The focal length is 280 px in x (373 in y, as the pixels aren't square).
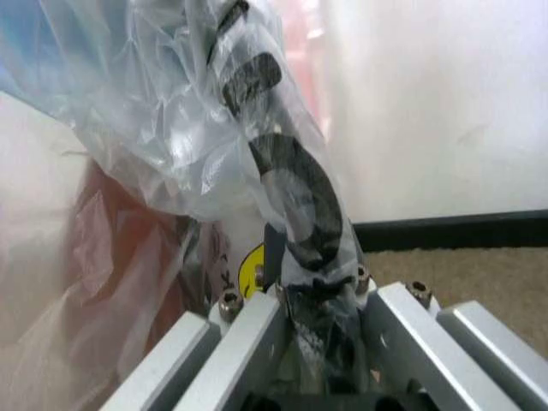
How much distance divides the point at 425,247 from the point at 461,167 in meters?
0.114

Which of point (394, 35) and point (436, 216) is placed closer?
point (394, 35)

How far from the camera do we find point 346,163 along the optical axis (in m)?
0.416

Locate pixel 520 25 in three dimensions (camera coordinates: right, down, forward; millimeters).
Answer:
(264, -144, 290)

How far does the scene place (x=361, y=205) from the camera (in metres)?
0.445

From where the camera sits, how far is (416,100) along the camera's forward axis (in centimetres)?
35.0

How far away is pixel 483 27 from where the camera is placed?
298 mm

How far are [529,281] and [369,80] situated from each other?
0.313 m

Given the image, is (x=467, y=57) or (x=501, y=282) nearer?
(x=467, y=57)

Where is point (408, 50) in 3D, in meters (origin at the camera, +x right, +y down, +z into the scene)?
(0.163, -0.137, 0.324)

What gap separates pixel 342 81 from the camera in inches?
14.11

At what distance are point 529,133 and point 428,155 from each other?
0.111 metres

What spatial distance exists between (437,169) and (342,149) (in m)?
0.135

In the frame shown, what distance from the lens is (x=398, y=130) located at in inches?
14.73

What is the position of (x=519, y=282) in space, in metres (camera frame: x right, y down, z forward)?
(0.354, 0.080, 0.389)

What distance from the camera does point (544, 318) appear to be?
0.363 meters

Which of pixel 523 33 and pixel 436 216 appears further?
pixel 436 216

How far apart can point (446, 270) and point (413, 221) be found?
7.5 cm

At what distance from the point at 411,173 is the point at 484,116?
98mm

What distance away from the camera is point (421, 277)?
43.6 cm

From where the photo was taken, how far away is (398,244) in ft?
1.508
